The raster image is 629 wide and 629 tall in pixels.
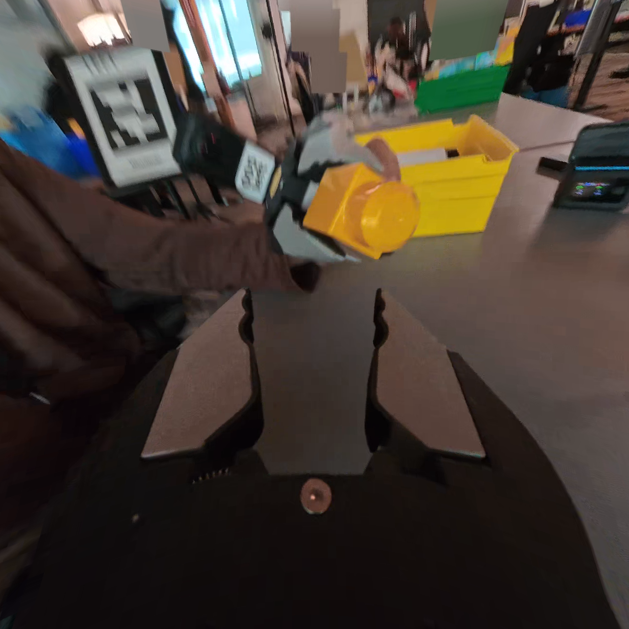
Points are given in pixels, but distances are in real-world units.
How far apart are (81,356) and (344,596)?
0.419 m

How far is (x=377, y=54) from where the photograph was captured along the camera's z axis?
3825mm

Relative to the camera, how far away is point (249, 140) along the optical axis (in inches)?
8.64

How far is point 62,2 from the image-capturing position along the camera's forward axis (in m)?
3.216

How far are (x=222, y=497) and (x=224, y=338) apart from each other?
0.055 metres

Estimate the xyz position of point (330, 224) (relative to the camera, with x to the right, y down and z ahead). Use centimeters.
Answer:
(0.7, -4.0, 11.6)

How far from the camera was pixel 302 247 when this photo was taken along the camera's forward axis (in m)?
0.156

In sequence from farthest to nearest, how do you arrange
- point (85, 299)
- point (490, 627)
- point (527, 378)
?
point (85, 299) → point (527, 378) → point (490, 627)

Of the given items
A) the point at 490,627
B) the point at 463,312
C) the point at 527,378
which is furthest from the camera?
the point at 463,312

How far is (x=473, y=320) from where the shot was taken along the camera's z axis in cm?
26.4

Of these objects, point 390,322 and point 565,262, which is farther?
point 565,262

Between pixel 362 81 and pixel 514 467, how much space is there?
1876mm

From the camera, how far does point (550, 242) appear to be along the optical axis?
32.9 centimetres

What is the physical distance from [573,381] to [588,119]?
795 mm

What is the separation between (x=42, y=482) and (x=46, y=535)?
5.5cm

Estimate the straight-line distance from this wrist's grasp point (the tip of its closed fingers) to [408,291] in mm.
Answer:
196

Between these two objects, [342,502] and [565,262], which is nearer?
[342,502]

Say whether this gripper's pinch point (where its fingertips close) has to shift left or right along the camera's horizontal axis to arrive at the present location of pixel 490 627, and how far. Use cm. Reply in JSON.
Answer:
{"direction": "right", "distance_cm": 2.5}

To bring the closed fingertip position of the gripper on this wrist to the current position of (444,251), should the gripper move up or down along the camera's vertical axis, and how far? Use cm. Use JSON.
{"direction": "up", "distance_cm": 7.0}

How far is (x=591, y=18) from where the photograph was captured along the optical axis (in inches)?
41.44

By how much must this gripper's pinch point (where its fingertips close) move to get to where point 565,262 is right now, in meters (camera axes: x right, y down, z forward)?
(0.284, -0.045, 0.145)

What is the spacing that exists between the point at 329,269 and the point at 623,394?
0.298 meters

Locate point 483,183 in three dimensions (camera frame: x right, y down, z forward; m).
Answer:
(0.207, -0.160, 0.323)

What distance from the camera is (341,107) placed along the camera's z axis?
62.36 inches

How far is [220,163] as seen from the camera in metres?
0.217

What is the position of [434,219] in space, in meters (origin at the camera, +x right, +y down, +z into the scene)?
(0.168, -0.132, 0.369)

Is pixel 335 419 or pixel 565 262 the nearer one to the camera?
pixel 335 419
